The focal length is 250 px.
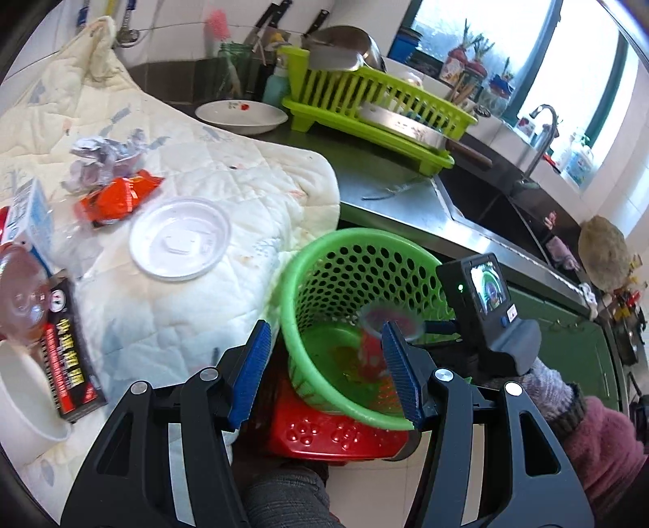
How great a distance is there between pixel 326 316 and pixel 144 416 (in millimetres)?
440

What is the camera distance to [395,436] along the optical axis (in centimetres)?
39.8

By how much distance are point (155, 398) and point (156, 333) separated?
0.364ft

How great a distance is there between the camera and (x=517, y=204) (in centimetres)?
73.6

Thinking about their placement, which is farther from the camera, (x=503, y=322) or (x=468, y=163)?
(x=468, y=163)

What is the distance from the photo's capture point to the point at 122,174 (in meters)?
0.205

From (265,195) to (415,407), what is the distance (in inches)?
10.44

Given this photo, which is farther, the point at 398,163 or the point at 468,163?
the point at 468,163

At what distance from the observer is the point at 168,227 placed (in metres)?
0.209

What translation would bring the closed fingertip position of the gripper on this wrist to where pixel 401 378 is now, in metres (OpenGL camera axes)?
(0.028, -0.008, 0.047)

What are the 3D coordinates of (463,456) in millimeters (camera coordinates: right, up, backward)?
(33, -47, -40)

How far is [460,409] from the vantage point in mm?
56

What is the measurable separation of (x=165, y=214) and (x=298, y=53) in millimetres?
370

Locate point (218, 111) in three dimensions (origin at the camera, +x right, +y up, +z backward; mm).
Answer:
(-226, 316, -418)

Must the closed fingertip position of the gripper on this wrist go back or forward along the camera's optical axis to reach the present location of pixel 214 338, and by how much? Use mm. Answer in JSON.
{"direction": "forward", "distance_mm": 34}

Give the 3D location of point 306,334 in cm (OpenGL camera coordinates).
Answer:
(-3.9, -13.9, -47.4)

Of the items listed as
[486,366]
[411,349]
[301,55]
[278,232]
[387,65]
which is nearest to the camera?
[411,349]

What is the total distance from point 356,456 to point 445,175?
0.824 meters

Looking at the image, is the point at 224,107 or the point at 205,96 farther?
the point at 205,96

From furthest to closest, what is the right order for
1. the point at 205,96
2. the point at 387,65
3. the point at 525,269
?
the point at 387,65 → the point at 205,96 → the point at 525,269

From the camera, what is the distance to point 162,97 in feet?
1.465

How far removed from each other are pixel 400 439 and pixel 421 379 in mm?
465

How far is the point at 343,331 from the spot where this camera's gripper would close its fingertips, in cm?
39.7

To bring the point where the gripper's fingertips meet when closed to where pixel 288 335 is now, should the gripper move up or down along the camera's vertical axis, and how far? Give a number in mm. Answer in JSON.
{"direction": "down", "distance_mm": 33}

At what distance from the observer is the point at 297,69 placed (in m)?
0.370

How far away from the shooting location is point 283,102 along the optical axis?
1.387 ft

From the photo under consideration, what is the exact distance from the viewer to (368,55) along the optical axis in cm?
35.0
